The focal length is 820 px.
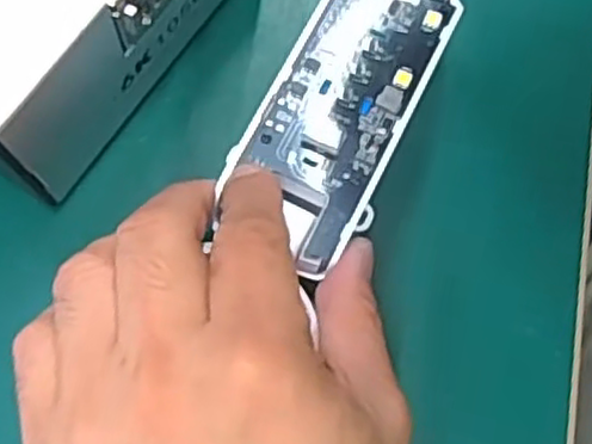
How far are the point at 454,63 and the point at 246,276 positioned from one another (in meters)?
0.159

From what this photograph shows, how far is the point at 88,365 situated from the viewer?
19.8cm

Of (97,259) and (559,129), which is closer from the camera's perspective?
(97,259)

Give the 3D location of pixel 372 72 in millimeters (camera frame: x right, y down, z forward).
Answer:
(26, -50, 269)

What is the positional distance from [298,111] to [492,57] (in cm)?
9.6

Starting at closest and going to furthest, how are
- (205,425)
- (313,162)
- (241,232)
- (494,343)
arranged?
(205,425) < (241,232) < (313,162) < (494,343)

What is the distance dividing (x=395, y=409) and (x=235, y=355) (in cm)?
6.0

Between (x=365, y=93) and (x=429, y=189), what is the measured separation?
0.066 metres

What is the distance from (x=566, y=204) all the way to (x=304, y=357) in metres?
0.163

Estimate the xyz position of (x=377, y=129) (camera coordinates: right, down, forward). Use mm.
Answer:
(27, -30, 263)

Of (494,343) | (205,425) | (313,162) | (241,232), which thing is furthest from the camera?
(494,343)

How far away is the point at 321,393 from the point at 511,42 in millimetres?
183

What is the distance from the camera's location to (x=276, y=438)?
180 mm

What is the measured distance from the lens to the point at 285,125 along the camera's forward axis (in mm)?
262

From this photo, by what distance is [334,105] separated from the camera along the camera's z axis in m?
0.265

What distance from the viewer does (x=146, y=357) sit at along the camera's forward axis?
0.624 feet

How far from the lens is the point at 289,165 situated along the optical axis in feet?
0.846

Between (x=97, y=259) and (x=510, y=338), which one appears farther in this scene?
(x=510, y=338)

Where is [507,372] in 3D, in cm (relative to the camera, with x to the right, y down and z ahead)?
(7.8, 5.5, 29.9)

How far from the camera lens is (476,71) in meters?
0.317

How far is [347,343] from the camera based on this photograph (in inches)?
9.01

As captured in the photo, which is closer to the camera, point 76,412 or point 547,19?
point 76,412

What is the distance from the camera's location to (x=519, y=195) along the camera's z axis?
12.41 inches
